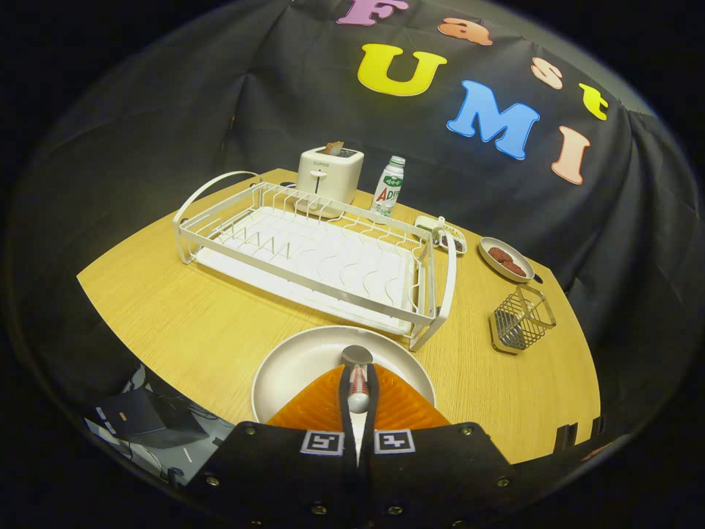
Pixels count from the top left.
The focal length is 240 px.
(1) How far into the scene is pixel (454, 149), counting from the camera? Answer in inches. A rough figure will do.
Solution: Approximately 28 in.
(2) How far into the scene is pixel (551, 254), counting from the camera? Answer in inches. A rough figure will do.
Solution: Approximately 31 in.
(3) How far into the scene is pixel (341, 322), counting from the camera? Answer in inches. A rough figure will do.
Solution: Approximately 13 in.
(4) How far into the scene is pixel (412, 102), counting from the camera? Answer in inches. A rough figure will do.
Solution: Approximately 26 in.
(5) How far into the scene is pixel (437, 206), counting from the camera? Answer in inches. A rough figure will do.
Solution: Approximately 34 in.
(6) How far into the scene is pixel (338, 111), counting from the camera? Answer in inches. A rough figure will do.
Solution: Approximately 29 in.
